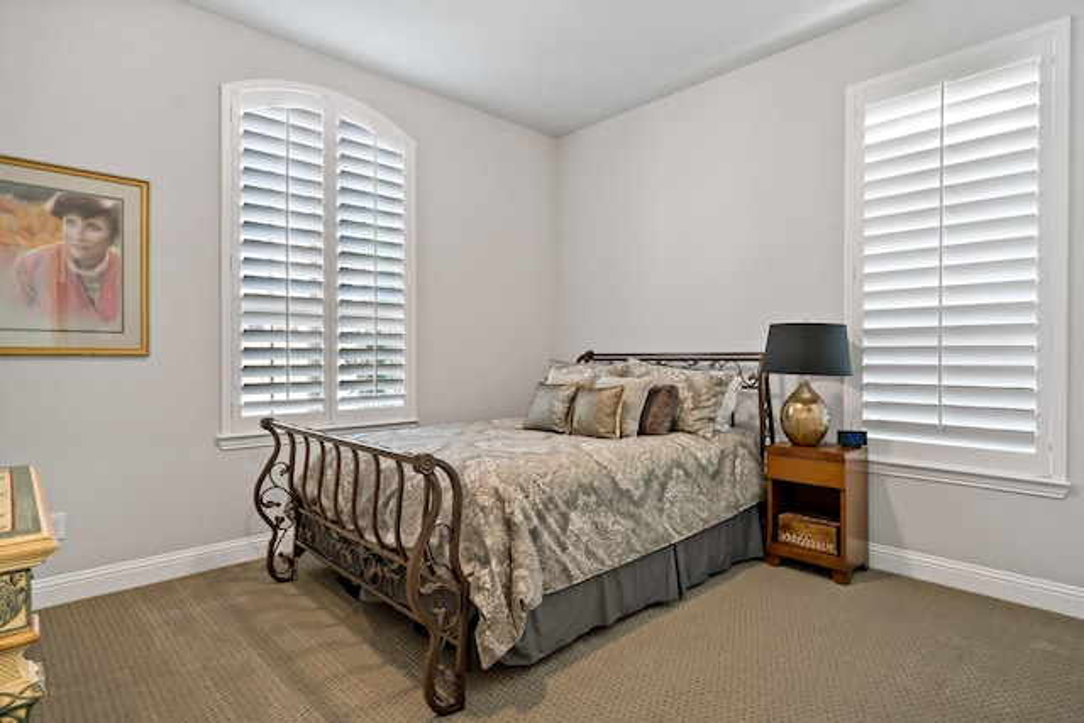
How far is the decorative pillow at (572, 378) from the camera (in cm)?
373.8
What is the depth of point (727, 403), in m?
3.467
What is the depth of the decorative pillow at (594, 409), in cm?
315.4
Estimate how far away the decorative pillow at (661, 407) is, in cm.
327.5
